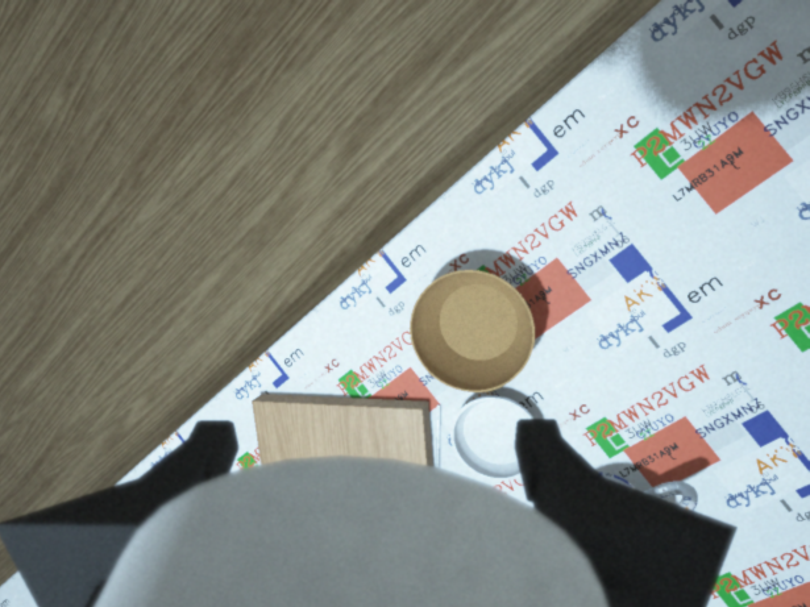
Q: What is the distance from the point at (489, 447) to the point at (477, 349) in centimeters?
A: Around 8.8 centimetres
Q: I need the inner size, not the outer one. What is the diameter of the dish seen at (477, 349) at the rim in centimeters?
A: Around 9.4 centimetres
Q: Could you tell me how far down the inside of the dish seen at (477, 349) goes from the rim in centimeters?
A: Around 3.2 centimetres
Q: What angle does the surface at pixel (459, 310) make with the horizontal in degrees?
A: Around 0°
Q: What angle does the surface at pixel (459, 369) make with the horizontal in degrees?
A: Around 62°
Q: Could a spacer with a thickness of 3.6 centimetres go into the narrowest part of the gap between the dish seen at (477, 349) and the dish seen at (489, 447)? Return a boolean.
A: False
